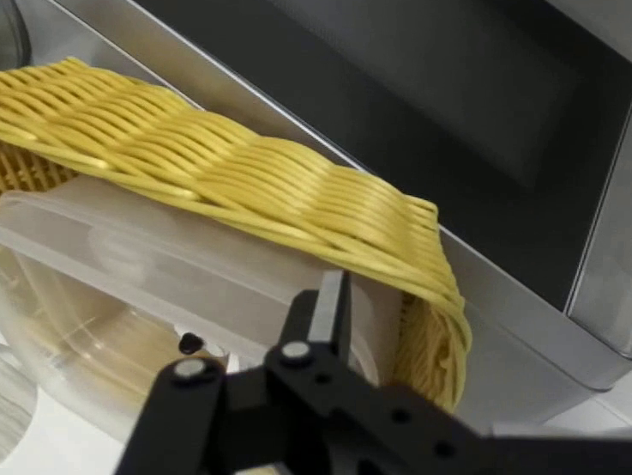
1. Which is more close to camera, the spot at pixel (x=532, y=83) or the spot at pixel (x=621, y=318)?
The spot at pixel (x=621, y=318)
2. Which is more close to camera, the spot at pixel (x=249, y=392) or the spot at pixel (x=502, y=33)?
The spot at pixel (x=249, y=392)
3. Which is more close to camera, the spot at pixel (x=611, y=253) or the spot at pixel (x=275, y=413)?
The spot at pixel (x=275, y=413)
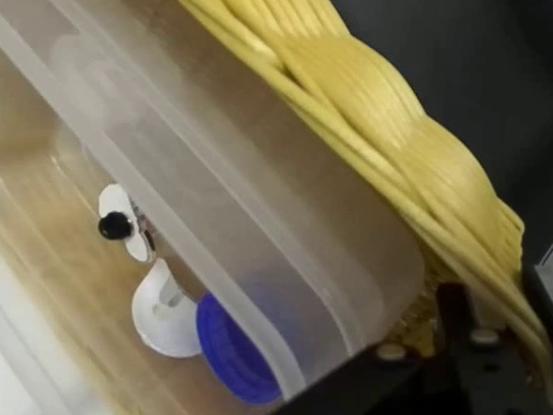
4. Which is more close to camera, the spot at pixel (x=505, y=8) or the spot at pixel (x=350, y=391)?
The spot at pixel (x=350, y=391)
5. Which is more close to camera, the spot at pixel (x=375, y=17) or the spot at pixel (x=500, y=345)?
The spot at pixel (x=500, y=345)
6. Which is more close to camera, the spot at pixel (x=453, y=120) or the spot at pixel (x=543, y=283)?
The spot at pixel (x=543, y=283)
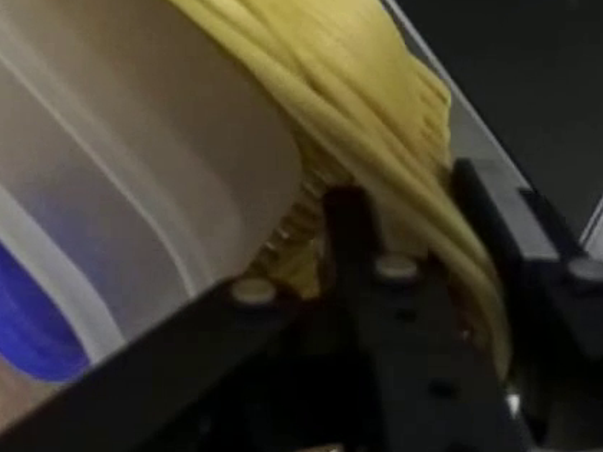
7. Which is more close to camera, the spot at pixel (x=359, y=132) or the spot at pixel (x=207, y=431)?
The spot at pixel (x=207, y=431)
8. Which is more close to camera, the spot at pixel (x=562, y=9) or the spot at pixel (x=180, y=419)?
The spot at pixel (x=180, y=419)
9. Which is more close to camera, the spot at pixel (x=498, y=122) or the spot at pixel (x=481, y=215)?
The spot at pixel (x=481, y=215)
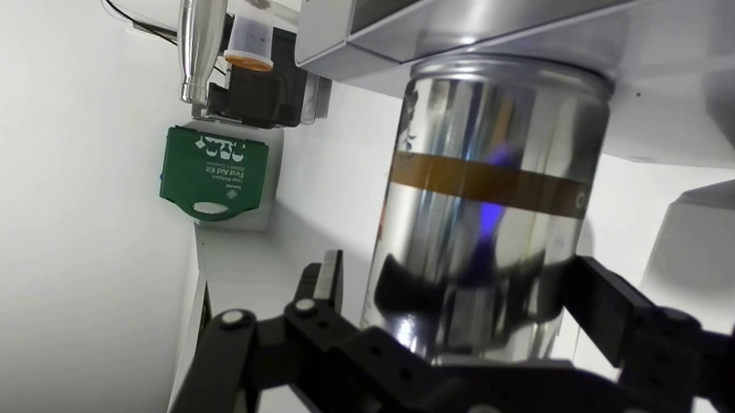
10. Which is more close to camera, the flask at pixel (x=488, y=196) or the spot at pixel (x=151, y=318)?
The flask at pixel (x=488, y=196)
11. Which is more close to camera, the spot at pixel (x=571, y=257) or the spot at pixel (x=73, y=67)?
The spot at pixel (x=571, y=257)
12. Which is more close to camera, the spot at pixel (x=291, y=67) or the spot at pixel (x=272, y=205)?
The spot at pixel (x=291, y=67)
